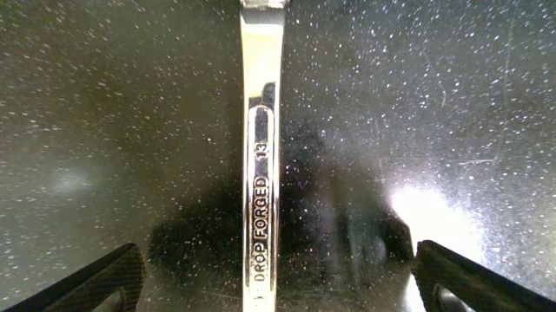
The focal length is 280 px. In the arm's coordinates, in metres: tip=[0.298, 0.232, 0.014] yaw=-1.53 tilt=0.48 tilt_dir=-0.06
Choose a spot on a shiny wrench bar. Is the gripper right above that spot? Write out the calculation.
Shiny wrench bar: pixel (262, 174)
Spot straight below the gripper: (273, 255)
Gap right in the image ≈ -0.004 m
Gap up in the image ≈ 0.029 m
Image right, in the arm's axes = (cos(yaw), sin(yaw)) = (cos(-1.53), sin(-1.53)) = (0.041, -0.999)
Image up, in the arm's axes = (-sin(yaw), cos(yaw)) = (0.999, 0.041)
Move = gap right × image right + gap up × image up = -0.004 × (0.041, -0.999) + 0.029 × (0.999, 0.041) = (0.029, 0.005) m
New position = tip + move = (0.298, 0.232) + (0.029, 0.005) = (0.327, 0.237) m
Length of the move = √(0.029² + 0.005²) = 0.029 m
Lined up (within 0.02 m)? 0.029 ≥ 0.02, so no
